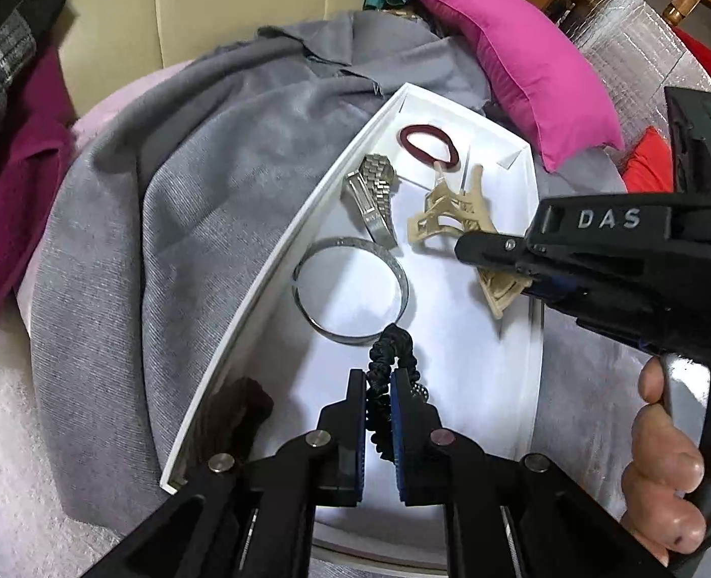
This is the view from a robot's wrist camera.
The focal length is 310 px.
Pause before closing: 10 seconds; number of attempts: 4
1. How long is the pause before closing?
The pause before closing is 10 seconds.
2. What's the depth to the surface at [548, 367]? Give it in mm. Digits only.
194
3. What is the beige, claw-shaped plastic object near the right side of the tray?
A hair claw clip
4. From this vantage point, how far off is the surface at [574, 297]? Give it in mm. Digits only.
129
5. How far do you reckon the surface at [344, 529] is from the grey blanket located at [172, 235]? Give it in mm. Digits only.
169
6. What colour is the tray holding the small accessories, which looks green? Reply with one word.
White
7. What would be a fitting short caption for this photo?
Gripper reaching into an accessory tray
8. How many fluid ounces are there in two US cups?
There are 16 US fluid ounces in two US cups.
